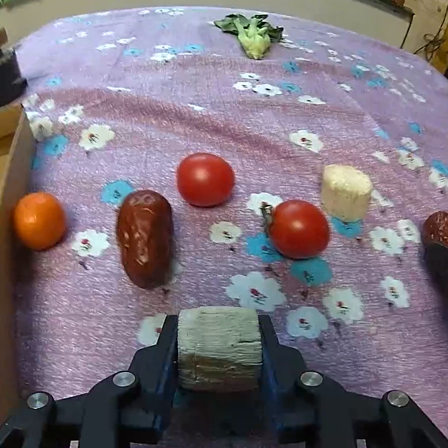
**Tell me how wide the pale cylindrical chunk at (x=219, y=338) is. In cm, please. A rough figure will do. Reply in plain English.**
The estimated width of the pale cylindrical chunk at (x=219, y=338) is 3 centimeters.

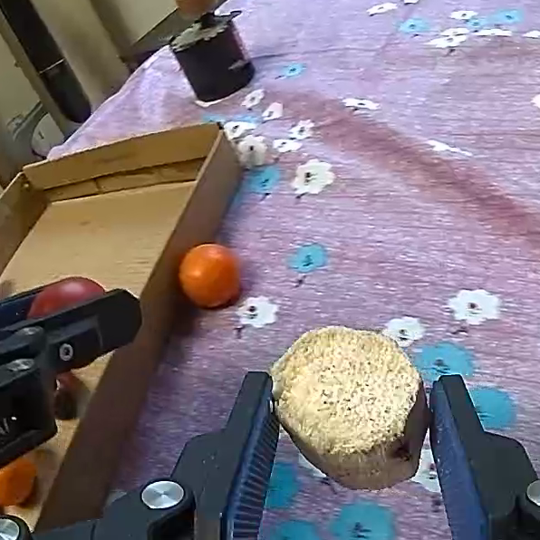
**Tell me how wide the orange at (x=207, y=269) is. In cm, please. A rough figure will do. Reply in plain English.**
The estimated width of the orange at (x=207, y=269) is 3 centimeters.

